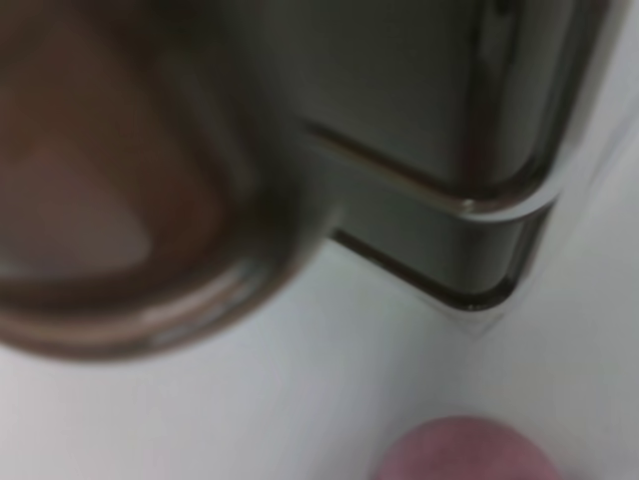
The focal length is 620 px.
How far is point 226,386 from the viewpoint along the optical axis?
0.247 metres

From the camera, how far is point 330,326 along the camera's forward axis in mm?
250

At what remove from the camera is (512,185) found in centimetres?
14.1

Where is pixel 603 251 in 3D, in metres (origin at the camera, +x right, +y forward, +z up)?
(0.110, 0.246, -0.004)

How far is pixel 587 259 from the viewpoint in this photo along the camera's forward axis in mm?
246

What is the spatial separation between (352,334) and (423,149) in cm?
12.5

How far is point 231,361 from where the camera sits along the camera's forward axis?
250 millimetres

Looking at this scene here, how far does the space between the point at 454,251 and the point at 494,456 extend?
0.082 metres

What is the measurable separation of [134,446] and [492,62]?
0.206 metres

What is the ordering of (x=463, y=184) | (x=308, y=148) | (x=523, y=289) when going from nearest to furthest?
(x=463, y=184) < (x=308, y=148) < (x=523, y=289)

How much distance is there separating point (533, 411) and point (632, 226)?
0.082 meters

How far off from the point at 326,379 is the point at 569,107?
154 millimetres

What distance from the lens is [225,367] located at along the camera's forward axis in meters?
0.249

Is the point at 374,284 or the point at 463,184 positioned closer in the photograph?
the point at 463,184

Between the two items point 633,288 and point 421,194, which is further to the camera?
point 633,288

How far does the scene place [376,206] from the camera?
7.47 inches

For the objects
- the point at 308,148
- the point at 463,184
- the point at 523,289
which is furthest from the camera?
the point at 523,289

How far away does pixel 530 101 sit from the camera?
0.370ft

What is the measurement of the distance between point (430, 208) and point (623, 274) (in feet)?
0.394

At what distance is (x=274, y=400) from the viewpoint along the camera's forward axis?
0.244m

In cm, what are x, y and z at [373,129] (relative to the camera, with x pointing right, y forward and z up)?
(1.2, 14.3, 2.5)

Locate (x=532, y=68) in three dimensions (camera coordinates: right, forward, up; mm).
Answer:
(35, 104, 28)
